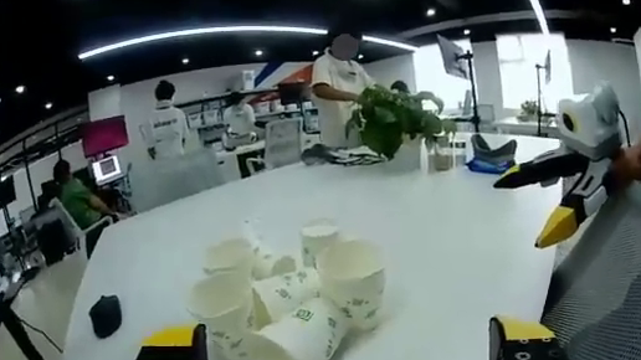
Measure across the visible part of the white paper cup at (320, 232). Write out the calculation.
Actual span ≈ 5.9 cm
Endpoints: (302, 254), (330, 221)
Span in the image = √((330 - 302)² + (254 - 221)²) = 43 px
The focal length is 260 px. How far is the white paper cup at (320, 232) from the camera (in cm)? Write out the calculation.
Depth = focal length × actual span / span in the image = 260 × 5.9 / 43 = 35.7 cm
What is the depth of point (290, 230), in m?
0.570
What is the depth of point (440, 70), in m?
5.006
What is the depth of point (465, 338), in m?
0.231
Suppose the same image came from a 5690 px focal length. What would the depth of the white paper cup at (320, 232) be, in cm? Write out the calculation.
Depth = focal length × actual span / span in the image = 5690 × 5.9 / 43 = 780.7 cm
